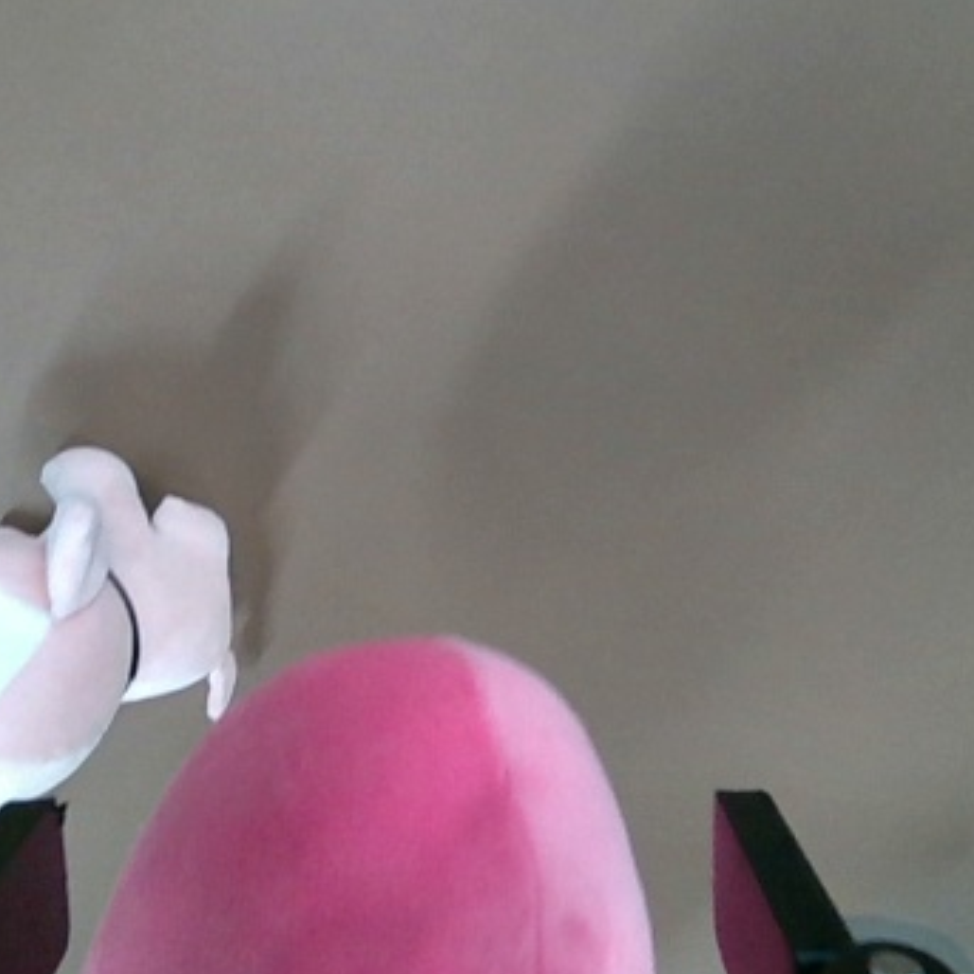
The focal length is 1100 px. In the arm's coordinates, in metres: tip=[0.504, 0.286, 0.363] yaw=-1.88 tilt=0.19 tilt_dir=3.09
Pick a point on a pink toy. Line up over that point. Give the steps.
Pink toy: at (367, 887)
Going straight down, the gripper lands at: (389, 303)
Offset right in the picture ≈ -0.006 m
Offset up in the picture ≈ -0.069 m
Picture right, in the arm's axes = (cos(yaw), sin(yaw)) = (cos(-1.88), sin(-1.88)) = (-0.304, -0.953)
Picture up, in the arm's axes = (-sin(yaw), cos(yaw)) = (0.953, -0.304)
Move = offset right × picture right + offset up × picture up = -0.006 × (-0.304, -0.953) + (-0.069) × (0.953, -0.304) = (-0.064, 0.027) m
Target = tip + move = (0.504, 0.286) + (-0.064, 0.027) = (0.440, 0.313) m
Distance to move = √((-0.064)² + 0.027²) = 0.069 m
Lined up to begin with (within 0.02 m)? 0.069 ≥ 0.02, so no
